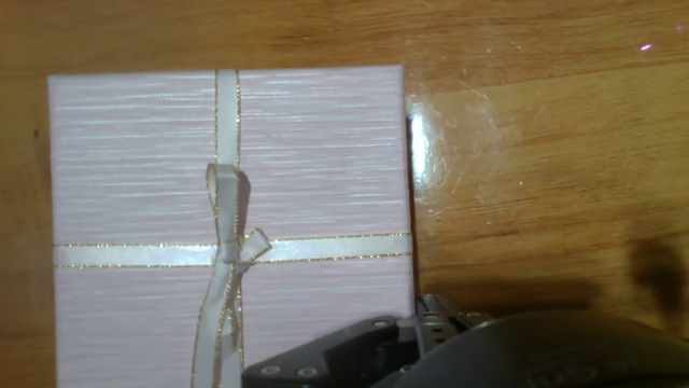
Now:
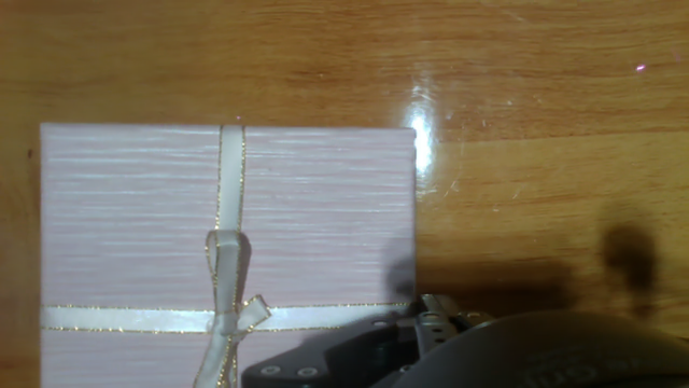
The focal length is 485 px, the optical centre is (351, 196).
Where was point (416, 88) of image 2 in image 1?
[397, 44]
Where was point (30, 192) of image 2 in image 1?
[38, 170]
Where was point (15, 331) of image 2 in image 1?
[28, 304]
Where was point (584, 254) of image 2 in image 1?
[570, 192]
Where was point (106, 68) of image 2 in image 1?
[103, 47]
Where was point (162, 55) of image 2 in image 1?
[155, 31]
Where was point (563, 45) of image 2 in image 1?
out of view
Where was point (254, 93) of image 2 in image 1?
[243, 60]
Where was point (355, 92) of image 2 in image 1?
[339, 51]
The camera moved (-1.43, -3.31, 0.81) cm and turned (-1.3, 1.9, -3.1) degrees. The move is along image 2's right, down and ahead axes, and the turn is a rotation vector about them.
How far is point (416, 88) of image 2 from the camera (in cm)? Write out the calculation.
Match in image 1: (397, 44)
Lens distortion: small
Corrected for the turn = (397, 44) rotated by (1.3, -1.9, 3.1) degrees = (390, 35)
Disparity in y = 35 - 88 = -53 px
Pixels from centre = 35 - 196 = -161 px
Depth = (focal length · move down - pixels from centre · move ahead) / disparity = (485 · (-3.31) - (-161) · 0.81) / (-53) = (-1605.35 - (-130.41)) / (-53) = -1474.94 / (-53) = 27.8 cm
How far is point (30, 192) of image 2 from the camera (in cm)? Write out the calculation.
Match in image 1: (38, 170)
Lens distortion: small
Corrected for the turn = (38, 170) rotated by (1.3, -1.9, 3.1) degrees = (16, 140)
Disparity in y = 140 - 192 = -52 px
Pixels from centre = 140 - 196 = -56 px
Depth = (focal length · move down - pixels from centre · move ahead) / disparity = (485 · (-3.31) - (-56) · 0.81) / (-52) = (-1605.35 - (-45.36)) / (-52) = -1559.99 / (-52) = 30.0 cm
